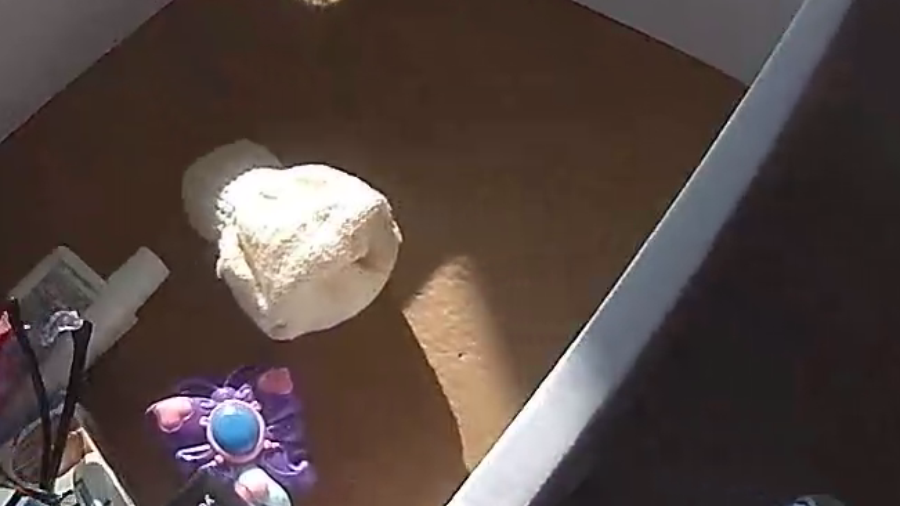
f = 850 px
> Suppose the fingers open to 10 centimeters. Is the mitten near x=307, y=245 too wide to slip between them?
no
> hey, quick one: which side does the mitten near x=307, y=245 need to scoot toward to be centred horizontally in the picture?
right
